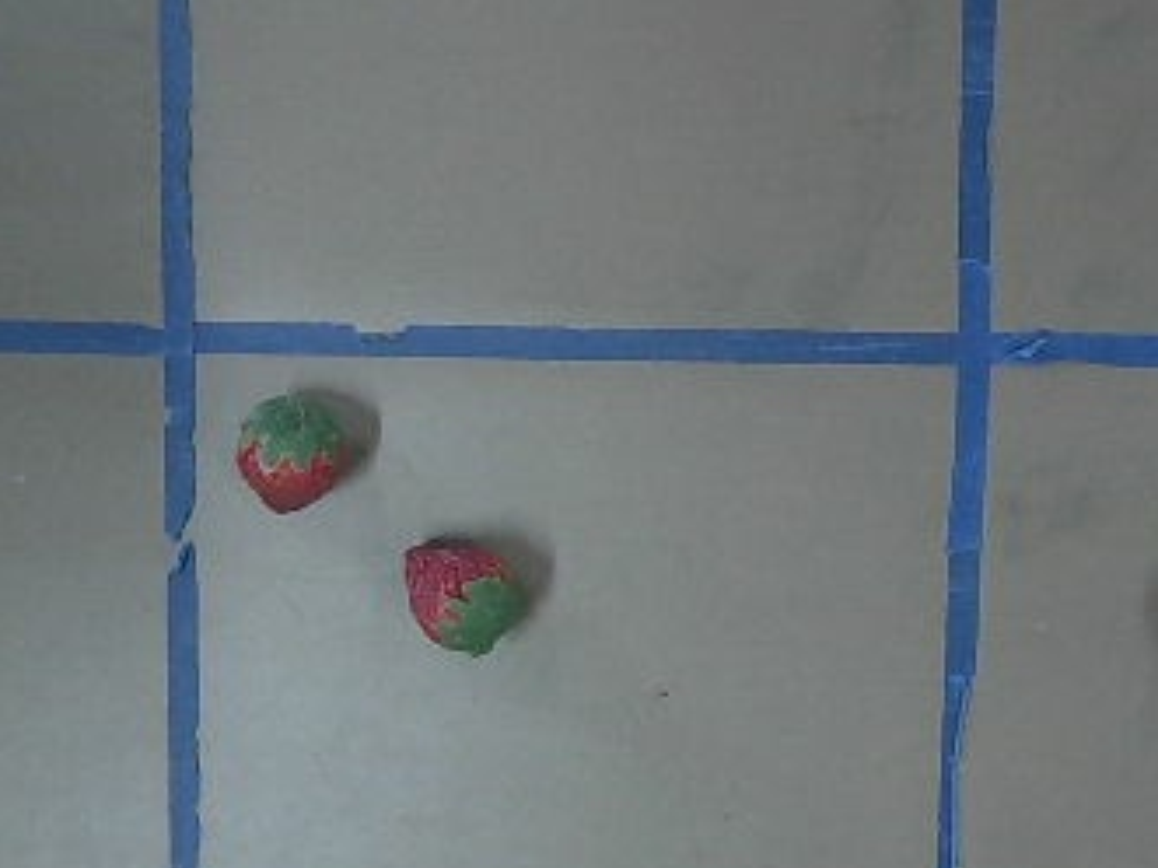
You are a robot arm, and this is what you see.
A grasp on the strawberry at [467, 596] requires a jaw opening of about 1.5 in.
